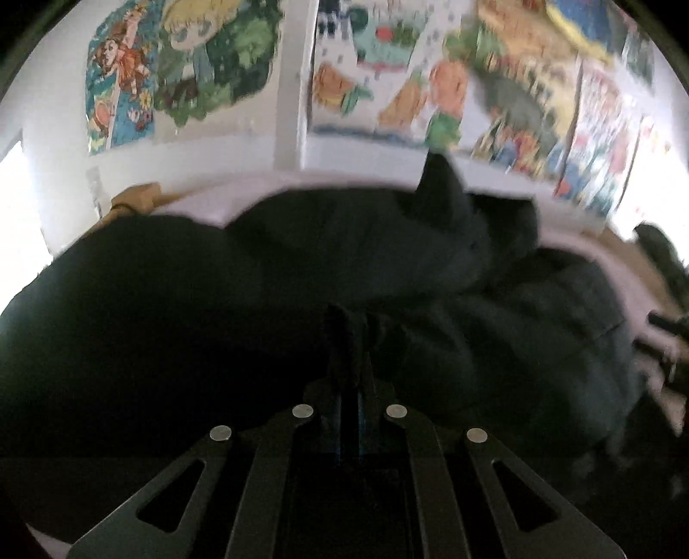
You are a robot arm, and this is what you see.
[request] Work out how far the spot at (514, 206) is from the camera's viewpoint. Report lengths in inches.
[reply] 12.2
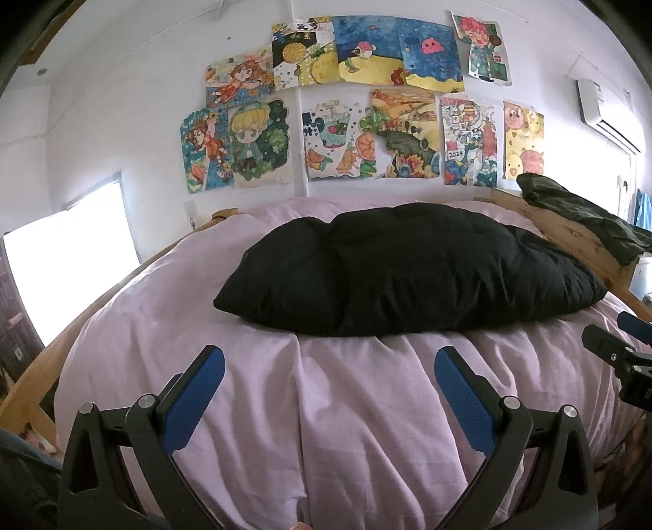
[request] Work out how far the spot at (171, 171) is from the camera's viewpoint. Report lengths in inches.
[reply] 36.0
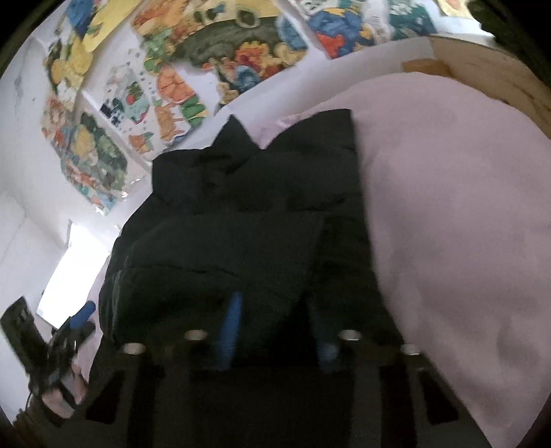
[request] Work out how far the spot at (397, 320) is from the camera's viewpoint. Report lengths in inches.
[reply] 4.4
